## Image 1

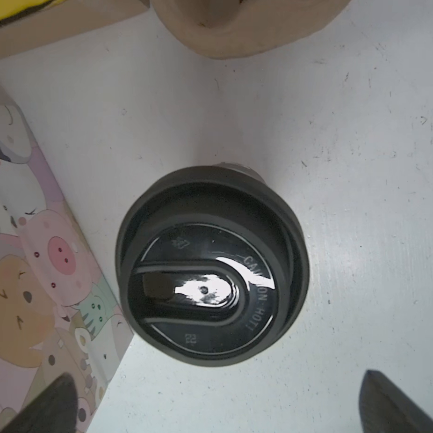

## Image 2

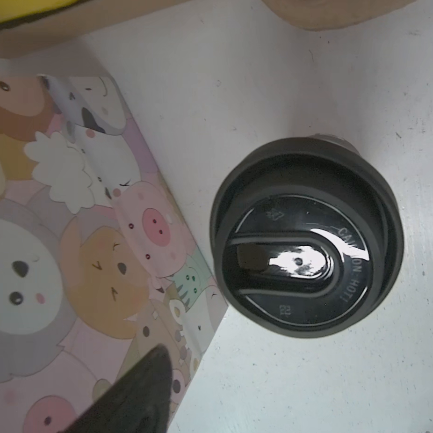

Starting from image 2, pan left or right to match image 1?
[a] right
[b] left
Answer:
a
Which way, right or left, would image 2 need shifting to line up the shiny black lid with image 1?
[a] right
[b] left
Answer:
b
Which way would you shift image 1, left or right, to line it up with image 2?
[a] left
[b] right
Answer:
b
